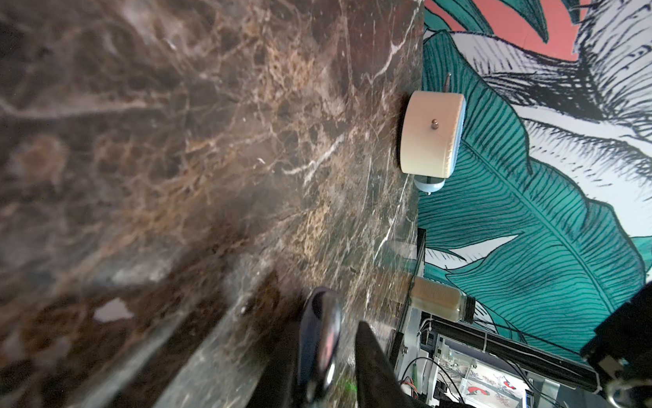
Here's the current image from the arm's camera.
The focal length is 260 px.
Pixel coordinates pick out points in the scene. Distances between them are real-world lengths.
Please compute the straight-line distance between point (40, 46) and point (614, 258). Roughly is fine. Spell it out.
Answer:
sixty-five centimetres
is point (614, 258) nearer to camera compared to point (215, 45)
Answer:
no
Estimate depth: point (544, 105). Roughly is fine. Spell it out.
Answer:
thirty-five centimetres
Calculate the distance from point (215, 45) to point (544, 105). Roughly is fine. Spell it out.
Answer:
forty-four centimetres
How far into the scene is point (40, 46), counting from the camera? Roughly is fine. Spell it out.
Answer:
five centimetres
